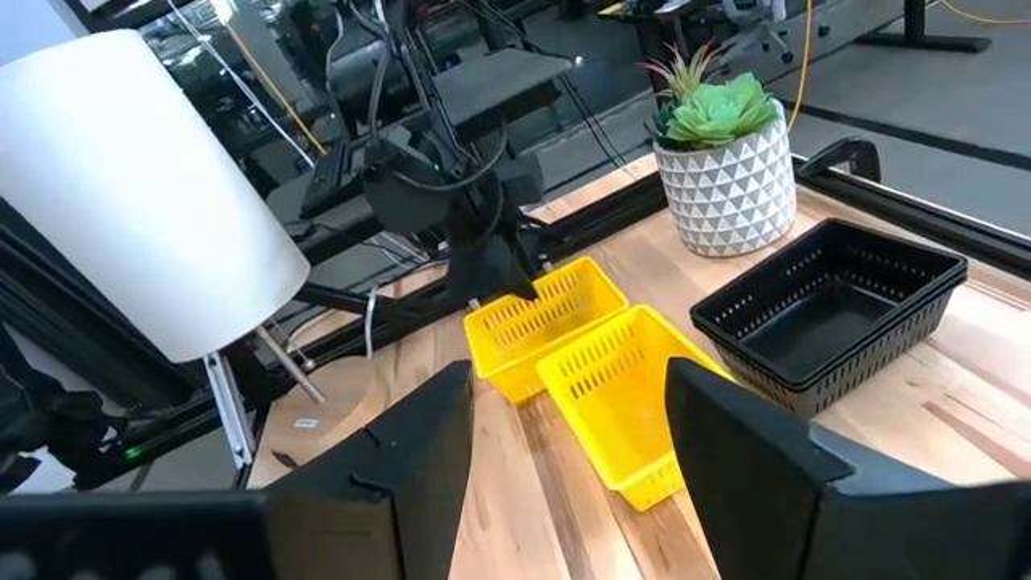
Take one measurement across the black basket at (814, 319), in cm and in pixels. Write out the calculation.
Real size ≈ 12.1 cm
Edges: (794, 240), (881, 366)
Apparent size = √((881 − 794)² + (366 − 240)²) = 153 px
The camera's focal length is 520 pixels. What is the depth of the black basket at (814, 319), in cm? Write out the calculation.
Distance from the camera = focal length × real size / apparent size = 520 × 12.1 / 153 = 41.1 cm
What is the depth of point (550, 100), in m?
1.030
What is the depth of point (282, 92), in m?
3.414
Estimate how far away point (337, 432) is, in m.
0.548
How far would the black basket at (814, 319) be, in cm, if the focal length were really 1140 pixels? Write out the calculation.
Distance from the camera = focal length × real size / apparent size = 1140 × 12.1 / 153 = 90.2 cm
